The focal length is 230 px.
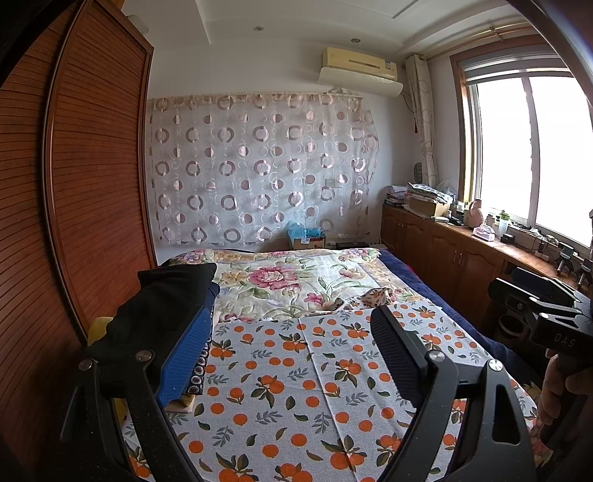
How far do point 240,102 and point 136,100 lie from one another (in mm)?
1094

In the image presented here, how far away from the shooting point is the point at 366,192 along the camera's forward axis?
2156 mm

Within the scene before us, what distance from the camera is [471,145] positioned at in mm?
1460

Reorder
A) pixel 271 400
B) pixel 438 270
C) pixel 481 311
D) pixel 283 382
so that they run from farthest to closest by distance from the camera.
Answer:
1. pixel 438 270
2. pixel 481 311
3. pixel 283 382
4. pixel 271 400

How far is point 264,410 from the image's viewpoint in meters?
0.248

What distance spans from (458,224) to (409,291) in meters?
0.900

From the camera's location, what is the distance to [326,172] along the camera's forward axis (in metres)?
2.044

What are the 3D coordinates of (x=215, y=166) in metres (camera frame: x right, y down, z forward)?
(-0.689, -0.648, 1.837)

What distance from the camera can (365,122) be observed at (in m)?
1.954

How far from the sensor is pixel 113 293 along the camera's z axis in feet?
2.282

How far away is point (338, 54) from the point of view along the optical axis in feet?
5.182

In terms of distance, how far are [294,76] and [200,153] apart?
1.103 meters

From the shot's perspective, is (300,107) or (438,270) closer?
(438,270)

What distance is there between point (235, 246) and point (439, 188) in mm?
1972

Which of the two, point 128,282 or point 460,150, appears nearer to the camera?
point 128,282

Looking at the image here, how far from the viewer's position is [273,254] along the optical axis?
1.491 metres

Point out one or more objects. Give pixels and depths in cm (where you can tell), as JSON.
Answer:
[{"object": "small crumpled patterned garment", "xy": [378, 295], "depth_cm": 94.2}, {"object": "slatted wooden wardrobe", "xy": [90, 184]}, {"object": "floral quilt", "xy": [281, 278], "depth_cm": 118.1}]

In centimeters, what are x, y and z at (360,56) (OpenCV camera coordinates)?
(61.7, -174.6, 160.6)
